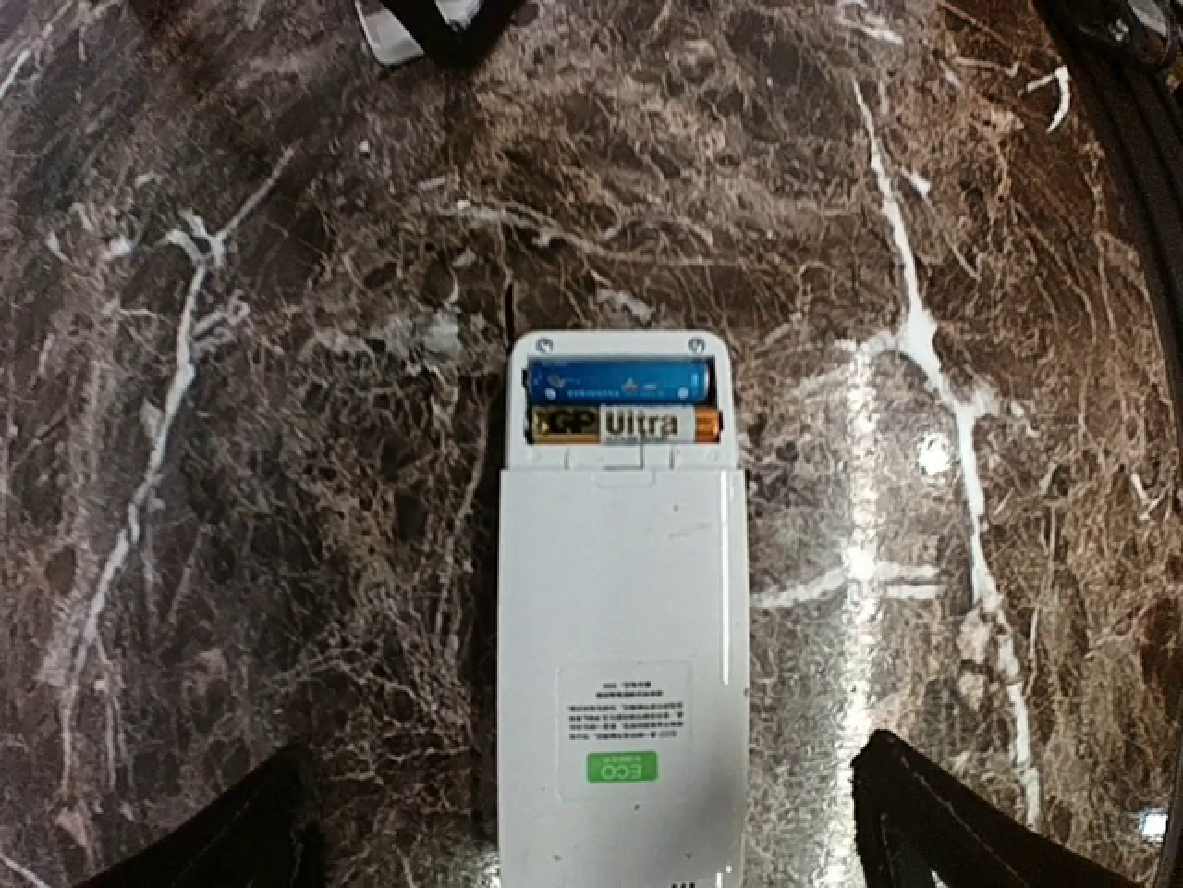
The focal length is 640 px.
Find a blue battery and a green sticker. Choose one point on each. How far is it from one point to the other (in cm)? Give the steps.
Blue battery: at (557, 380), depth ≈ 14.7 cm
Green sticker: at (605, 766), depth ≈ 12.2 cm
Gap in the image plane ≈ 8.3 cm
Depth gap = 14.7 − 12.2 = 2.5 cm
Total distance = √(gap in the image plane² + depth gap²) = √(8.3² + 2.5²) = 8.7 cm
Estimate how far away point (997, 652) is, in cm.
13.9
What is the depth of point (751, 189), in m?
0.17
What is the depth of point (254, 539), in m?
0.15
